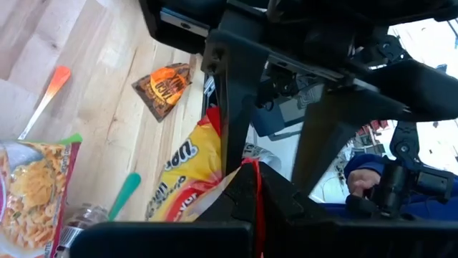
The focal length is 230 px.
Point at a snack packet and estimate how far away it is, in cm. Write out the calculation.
Pixel: (159, 88)
Edges: (156, 70), (178, 100)
Size in the image = √((178 − 156)² + (100 − 70)²) = 37 px
Physical size ≈ 6.6 cm
Distance = focal length × physical size / size in the image = 230 × 6.6 / 37 = 41.0 cm
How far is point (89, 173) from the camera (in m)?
0.292
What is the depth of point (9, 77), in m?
0.253
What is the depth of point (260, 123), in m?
1.607
